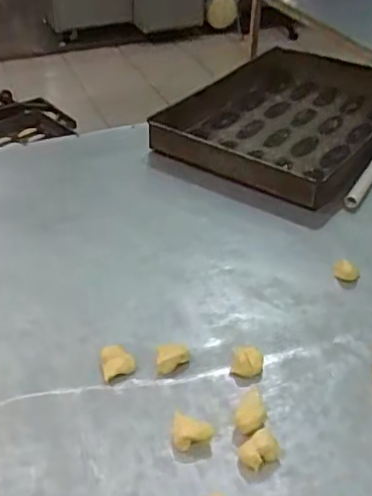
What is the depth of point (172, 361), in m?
0.70
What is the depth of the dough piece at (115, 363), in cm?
70.3
